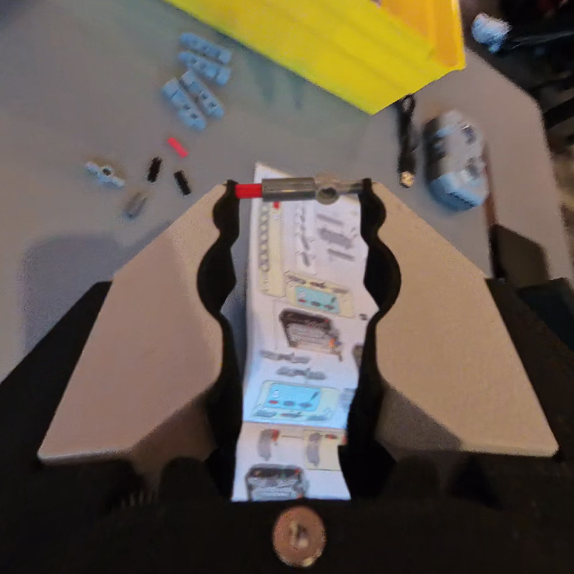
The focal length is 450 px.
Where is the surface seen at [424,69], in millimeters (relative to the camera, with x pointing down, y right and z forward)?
(-186, 117, 352)

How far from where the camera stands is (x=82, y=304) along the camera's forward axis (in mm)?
90

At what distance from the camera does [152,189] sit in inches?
11.27

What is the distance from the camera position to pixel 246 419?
281 mm

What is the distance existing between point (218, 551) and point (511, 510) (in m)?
0.036

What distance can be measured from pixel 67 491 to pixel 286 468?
238 millimetres

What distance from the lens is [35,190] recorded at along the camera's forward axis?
24.9 centimetres

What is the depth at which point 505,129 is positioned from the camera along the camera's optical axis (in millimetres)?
579

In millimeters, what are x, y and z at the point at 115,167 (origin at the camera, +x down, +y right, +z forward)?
(-77, -106, 276)

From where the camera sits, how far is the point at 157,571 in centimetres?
5.3

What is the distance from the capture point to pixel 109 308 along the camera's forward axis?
8.9cm

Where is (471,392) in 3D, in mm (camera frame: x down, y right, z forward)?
(16, 29, 72)

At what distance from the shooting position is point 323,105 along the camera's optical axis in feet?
1.284

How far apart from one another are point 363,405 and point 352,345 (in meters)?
0.040

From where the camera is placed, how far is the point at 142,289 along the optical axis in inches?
3.68
